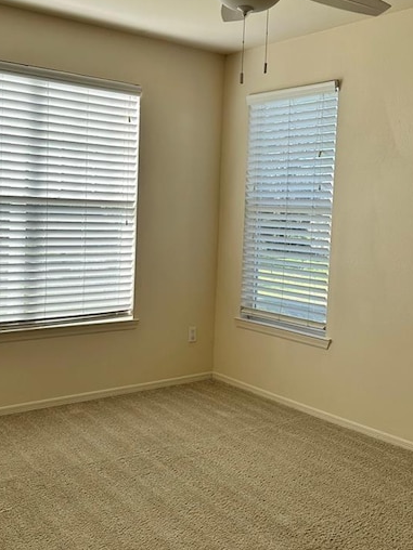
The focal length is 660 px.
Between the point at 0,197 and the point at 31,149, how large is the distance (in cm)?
38

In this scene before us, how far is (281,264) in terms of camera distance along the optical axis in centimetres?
479

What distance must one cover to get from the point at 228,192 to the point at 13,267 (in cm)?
183

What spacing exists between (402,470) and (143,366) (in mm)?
2075

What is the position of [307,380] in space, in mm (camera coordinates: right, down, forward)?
(697, 728, 4608)

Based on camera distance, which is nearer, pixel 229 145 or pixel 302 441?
pixel 302 441

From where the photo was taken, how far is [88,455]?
3683 millimetres

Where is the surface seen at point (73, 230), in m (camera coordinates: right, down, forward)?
(-0.92, -0.31, 4.49)

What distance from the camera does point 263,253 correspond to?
493 centimetres

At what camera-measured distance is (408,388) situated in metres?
3.99

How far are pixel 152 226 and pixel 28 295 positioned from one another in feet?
3.54

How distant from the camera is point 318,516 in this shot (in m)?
3.07

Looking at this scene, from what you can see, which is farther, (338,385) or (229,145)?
(229,145)

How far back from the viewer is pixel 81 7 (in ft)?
13.0

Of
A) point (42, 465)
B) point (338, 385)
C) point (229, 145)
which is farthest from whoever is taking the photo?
point (229, 145)

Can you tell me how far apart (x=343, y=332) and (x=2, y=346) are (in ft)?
7.29

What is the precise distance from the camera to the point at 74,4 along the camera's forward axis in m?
3.93

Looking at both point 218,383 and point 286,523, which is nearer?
point 286,523

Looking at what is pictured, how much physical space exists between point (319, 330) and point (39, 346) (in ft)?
6.23

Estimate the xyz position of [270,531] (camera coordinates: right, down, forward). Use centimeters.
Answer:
(28, 111, 292)

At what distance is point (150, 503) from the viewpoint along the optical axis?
10.2 feet

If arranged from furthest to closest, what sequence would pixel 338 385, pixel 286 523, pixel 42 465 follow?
1. pixel 338 385
2. pixel 42 465
3. pixel 286 523

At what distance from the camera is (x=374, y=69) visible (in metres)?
4.07
